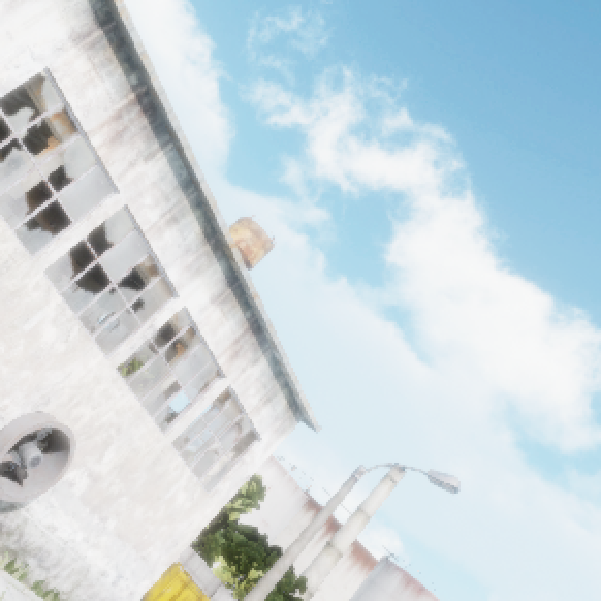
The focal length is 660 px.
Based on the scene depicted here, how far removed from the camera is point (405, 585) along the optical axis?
2849 inches

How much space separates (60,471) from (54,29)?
36.7 feet

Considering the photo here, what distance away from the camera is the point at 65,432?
1700 centimetres

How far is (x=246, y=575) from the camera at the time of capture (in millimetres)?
48364

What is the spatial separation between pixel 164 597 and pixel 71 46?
3333 centimetres

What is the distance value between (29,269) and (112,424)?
5.97 metres

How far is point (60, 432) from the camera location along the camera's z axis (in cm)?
1764

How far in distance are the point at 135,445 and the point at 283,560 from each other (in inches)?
205

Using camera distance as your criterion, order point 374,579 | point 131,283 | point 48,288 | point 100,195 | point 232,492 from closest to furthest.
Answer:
point 48,288 < point 100,195 < point 232,492 < point 131,283 < point 374,579

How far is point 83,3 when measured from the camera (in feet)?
42.0

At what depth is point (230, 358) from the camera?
850 inches

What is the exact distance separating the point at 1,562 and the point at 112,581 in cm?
535

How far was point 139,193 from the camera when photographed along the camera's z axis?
1611cm

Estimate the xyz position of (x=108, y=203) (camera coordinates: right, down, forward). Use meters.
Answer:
(-4.76, -2.41, 15.58)

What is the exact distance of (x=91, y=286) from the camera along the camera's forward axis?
33.4m

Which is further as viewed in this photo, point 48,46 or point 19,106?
point 19,106

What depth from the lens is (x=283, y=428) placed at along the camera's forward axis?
25.6 metres

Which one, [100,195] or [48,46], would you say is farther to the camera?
[100,195]

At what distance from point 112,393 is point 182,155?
695cm

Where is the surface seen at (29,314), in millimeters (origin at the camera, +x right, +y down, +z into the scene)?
(-6527, 303, 15396)

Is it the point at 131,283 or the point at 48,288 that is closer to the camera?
the point at 48,288

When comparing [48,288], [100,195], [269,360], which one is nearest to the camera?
[48,288]

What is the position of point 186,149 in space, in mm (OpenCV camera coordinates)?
(-2917, -3835, 16040)
